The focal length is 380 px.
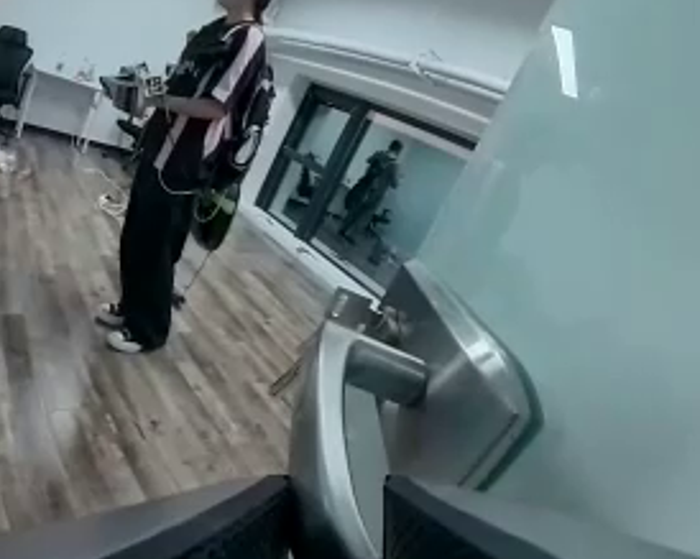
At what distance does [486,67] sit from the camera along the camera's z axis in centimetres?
268.6

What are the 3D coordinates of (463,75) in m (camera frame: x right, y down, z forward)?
(0.832, -1.502, 2.583)

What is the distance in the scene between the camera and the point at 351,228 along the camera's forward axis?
3.76 m

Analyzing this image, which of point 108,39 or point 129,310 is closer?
point 129,310

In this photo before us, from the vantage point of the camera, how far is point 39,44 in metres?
2.76

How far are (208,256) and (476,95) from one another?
2.31 meters

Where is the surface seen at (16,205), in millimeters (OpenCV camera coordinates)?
(-2086, -482, 1942)

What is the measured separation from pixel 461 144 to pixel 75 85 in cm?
376.6

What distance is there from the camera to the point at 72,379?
1.21 metres

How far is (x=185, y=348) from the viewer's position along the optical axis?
1.73m

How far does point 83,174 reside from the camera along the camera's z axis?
280.0 centimetres

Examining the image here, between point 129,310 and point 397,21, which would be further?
point 397,21

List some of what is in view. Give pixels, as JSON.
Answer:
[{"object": "lever handle", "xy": [341, 453]}]

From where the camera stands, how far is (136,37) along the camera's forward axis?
3.26 m

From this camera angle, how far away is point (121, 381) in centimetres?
134.1

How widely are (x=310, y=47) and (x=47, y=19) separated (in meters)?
2.61

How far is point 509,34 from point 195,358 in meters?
3.15

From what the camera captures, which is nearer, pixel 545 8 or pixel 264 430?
pixel 264 430
